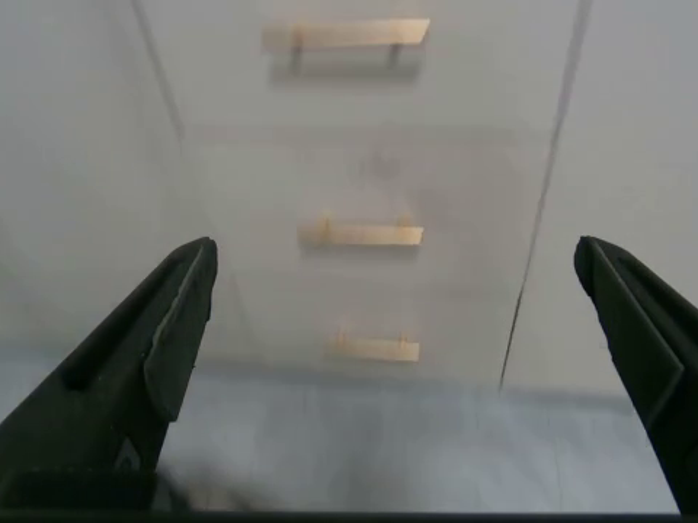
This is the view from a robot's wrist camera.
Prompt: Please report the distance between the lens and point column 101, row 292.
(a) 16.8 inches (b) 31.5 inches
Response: b

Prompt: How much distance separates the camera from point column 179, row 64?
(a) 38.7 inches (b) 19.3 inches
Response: b

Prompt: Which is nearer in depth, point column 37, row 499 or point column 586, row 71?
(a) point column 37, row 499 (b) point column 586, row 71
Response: a

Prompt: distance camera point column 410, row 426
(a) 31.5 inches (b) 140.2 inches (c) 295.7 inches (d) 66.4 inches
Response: a

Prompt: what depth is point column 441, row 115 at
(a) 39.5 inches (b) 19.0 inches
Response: b

